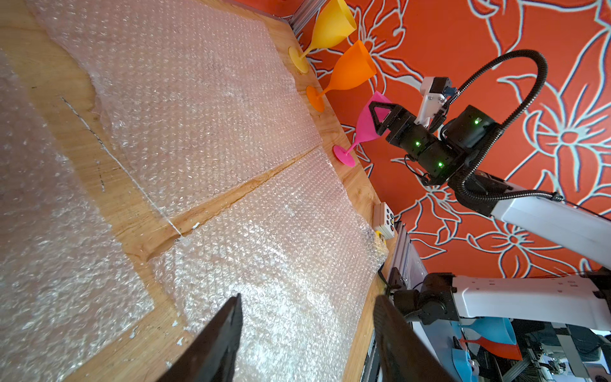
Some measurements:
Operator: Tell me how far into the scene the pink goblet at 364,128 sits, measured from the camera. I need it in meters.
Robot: From where the picture was taken, the pink goblet at 364,128 is about 0.528 meters away.
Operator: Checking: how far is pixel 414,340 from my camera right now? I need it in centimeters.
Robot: The distance between the lens and pixel 414,340 is 6.9 centimeters.
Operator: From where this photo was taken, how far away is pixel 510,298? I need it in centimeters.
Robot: The depth of pixel 510,298 is 39.7 centimeters.
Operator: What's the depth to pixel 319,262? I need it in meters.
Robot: The z-distance from the camera to pixel 319,262 is 0.390 meters.
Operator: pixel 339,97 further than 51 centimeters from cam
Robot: yep
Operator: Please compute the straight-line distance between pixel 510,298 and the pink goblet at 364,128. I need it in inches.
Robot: Straight-line distance, pixel 510,298 to the pink goblet at 364,128: 16.8 inches.
